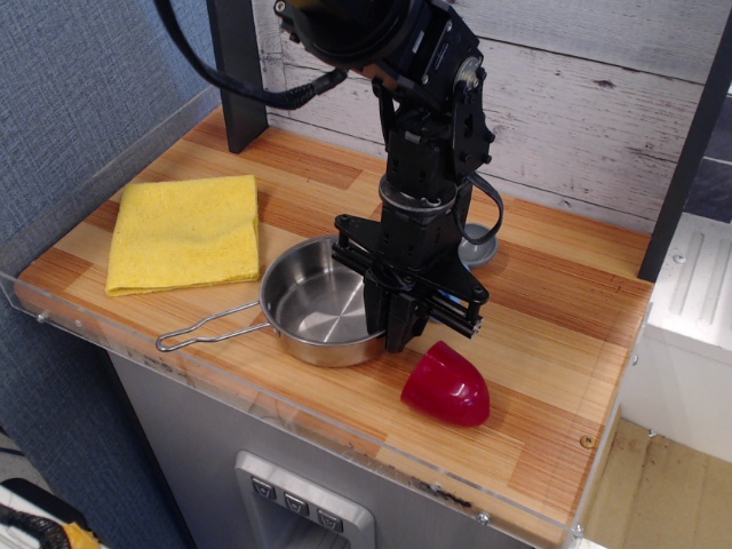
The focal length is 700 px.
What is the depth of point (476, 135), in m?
0.34
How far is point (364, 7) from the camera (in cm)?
23.0
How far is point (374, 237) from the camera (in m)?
0.40
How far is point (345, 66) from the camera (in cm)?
24.9
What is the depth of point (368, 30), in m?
0.24
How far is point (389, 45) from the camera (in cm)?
24.2
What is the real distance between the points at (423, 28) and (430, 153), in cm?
6.9
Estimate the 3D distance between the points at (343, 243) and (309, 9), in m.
0.20
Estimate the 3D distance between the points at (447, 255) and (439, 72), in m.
0.13
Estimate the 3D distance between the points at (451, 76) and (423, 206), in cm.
7.0
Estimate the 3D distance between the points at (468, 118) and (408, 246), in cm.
7.8
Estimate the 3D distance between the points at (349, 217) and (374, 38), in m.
0.18
